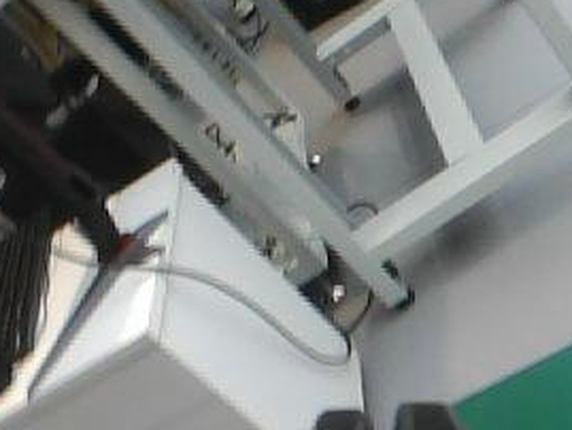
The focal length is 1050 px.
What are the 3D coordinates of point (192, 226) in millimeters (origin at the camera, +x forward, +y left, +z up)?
(1443, 126, -16)

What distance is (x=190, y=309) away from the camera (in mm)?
1321

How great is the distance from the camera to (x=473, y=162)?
5.472 feet

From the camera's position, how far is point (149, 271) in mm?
1308

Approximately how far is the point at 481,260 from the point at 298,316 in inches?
12.26

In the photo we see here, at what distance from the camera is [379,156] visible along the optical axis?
209.1 cm

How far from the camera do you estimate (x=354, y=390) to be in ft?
5.269

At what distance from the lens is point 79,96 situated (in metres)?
1.998

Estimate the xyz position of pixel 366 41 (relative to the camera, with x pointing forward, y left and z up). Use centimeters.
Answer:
(242.0, -18.7, 40.2)

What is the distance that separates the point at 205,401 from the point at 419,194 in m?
0.594

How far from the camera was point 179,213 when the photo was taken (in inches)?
56.38

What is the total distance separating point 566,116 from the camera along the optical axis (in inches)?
62.71

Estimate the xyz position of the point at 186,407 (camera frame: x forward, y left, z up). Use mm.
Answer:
(1275, 118, -231)

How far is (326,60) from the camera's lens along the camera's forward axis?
7.752 ft

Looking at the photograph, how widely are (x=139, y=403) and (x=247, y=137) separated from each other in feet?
1.363

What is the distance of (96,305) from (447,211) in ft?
1.967
